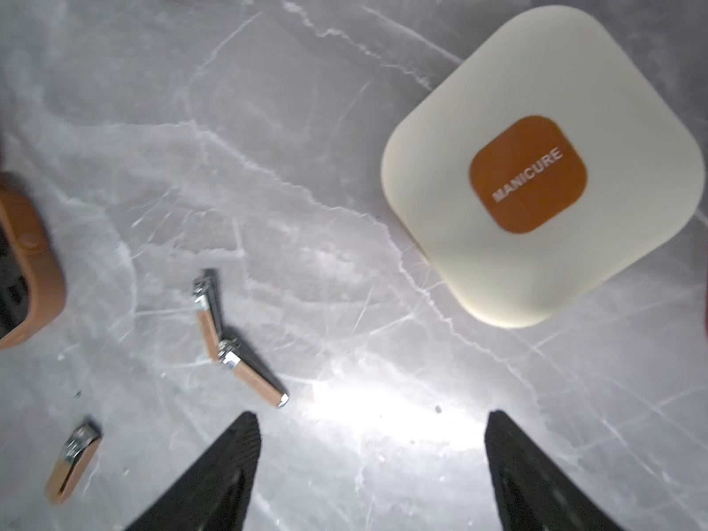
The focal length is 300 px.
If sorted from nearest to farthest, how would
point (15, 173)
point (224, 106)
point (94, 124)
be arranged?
point (224, 106)
point (94, 124)
point (15, 173)

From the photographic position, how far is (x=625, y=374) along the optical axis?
14.9 cm

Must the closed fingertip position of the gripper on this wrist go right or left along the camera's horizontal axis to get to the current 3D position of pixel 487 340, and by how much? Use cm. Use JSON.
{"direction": "right", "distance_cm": 7.2}

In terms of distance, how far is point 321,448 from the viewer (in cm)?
19.8

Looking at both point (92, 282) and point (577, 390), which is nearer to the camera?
point (577, 390)

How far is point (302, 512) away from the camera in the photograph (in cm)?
20.6

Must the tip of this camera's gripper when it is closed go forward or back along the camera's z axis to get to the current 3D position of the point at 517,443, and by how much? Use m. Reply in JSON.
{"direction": "back", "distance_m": 0.017}

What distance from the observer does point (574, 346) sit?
0.154 metres

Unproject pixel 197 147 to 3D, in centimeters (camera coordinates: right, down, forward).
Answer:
(-10.5, -7.4, 20.0)

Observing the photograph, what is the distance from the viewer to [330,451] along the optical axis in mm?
196

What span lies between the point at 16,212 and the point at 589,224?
0.382 metres

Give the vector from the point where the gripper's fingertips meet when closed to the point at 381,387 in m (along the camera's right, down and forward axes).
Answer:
(0.015, 0.020, 0.087)

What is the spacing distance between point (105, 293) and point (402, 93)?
0.842 ft

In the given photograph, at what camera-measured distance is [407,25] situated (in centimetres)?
15.9

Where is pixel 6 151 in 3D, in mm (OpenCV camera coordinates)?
(-288, -88, 249)

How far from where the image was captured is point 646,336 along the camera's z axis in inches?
5.71

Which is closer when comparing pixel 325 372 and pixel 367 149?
pixel 367 149

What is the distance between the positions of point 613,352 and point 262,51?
0.252 m

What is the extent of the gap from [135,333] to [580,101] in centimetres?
30.3

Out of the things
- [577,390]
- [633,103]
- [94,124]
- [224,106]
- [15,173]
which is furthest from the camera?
[15,173]

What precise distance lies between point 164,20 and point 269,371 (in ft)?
0.754

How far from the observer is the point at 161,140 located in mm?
208

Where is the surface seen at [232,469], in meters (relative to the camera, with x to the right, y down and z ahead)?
(-0.036, 0.056, 0.089)

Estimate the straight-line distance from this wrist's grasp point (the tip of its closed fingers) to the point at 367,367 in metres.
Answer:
0.089

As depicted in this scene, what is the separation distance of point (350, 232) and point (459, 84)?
88 mm

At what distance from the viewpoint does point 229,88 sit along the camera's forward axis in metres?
0.190
